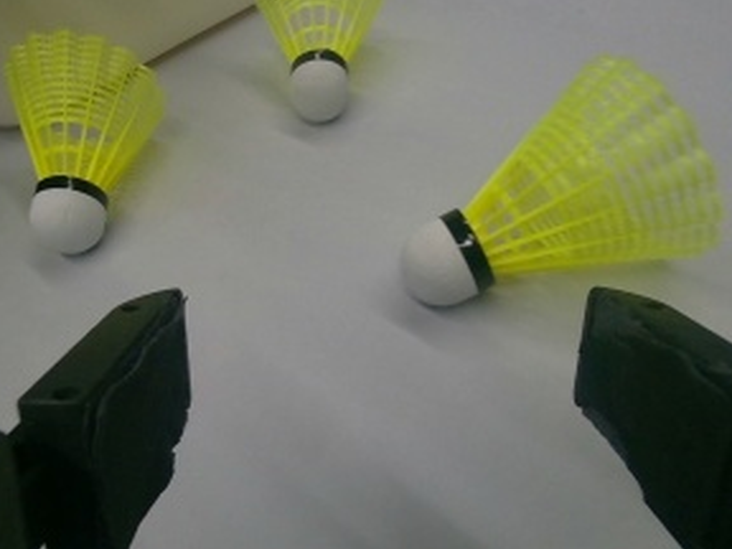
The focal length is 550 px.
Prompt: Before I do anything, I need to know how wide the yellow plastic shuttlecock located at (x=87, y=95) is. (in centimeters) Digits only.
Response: 5.2

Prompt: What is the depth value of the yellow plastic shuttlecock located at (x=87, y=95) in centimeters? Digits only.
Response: 21.2

